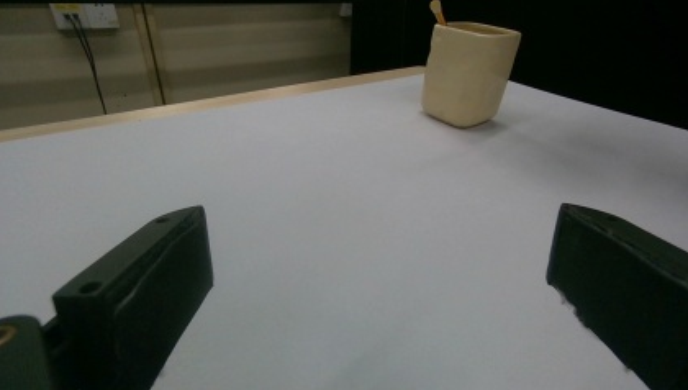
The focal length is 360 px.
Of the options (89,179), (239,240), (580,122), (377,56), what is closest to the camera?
(239,240)

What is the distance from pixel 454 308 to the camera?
0.692 feet

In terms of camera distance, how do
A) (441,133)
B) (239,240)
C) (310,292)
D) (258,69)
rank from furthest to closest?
(258,69) → (441,133) → (239,240) → (310,292)

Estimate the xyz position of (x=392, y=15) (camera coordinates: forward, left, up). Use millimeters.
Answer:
(1427, -194, 723)

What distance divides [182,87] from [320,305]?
1.485 metres

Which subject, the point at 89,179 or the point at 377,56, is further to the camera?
the point at 377,56

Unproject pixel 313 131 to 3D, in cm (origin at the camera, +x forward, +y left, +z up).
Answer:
(40.8, 3.5, 7.2)

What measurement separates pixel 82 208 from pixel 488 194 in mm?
332

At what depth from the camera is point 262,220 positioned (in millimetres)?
268

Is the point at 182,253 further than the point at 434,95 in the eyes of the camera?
No

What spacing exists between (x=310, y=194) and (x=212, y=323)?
0.137 meters

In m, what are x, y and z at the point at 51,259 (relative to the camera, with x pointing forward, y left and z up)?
(0.222, 0.184, -0.041)

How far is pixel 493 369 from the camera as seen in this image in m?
0.180

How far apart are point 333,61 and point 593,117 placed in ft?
5.020

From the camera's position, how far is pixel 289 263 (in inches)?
9.19

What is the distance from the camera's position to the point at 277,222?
0.268 meters

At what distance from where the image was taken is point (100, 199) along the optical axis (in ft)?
0.906

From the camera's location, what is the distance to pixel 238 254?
0.777 ft

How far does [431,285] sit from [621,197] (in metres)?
0.240

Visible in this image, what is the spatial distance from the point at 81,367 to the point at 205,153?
315 mm

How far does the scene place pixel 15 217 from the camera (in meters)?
0.253

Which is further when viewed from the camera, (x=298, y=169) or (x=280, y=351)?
(x=298, y=169)

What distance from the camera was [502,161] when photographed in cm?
37.9
